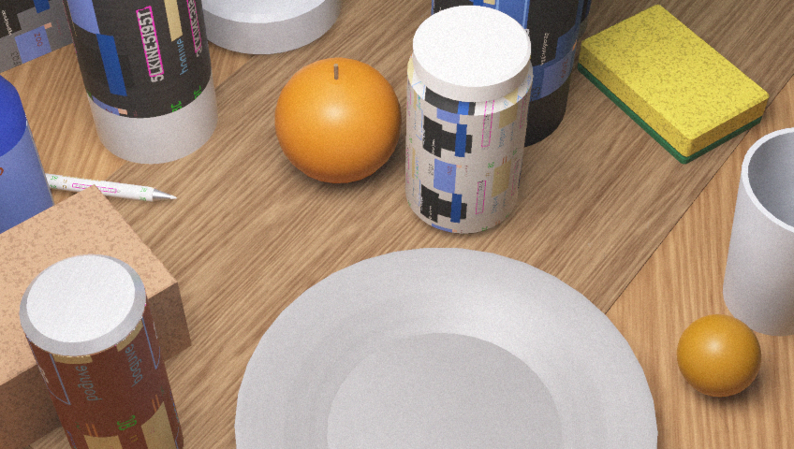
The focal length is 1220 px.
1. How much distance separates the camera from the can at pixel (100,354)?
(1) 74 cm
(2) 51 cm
(2)
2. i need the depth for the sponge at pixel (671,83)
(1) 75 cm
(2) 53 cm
(1)
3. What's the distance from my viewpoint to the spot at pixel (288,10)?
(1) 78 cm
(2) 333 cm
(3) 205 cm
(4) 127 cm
(1)
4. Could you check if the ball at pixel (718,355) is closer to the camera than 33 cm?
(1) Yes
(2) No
(2)
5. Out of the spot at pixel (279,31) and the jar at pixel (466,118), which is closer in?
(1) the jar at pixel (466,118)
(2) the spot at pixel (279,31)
(1)
